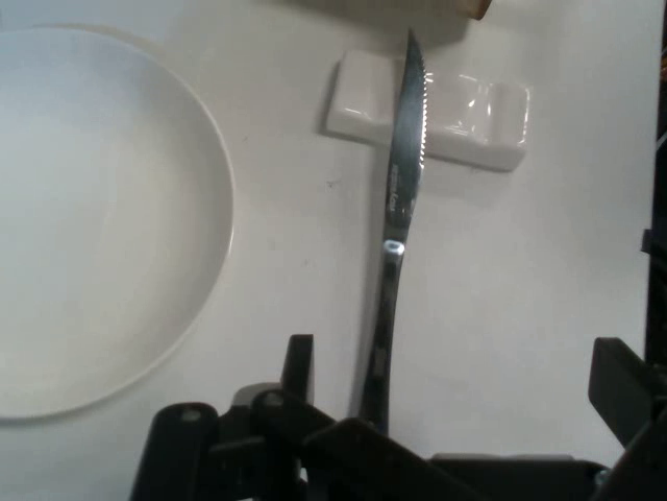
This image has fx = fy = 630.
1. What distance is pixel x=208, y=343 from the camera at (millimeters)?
Around 303 mm
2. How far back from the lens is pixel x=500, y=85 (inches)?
Around 13.0 in
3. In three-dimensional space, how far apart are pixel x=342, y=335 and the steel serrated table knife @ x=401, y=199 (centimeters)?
Around 7.3 cm
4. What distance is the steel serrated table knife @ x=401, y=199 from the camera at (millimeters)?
Around 308 mm
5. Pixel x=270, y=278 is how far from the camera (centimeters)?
Around 31.2 cm
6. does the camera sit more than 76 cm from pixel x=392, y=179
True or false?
False
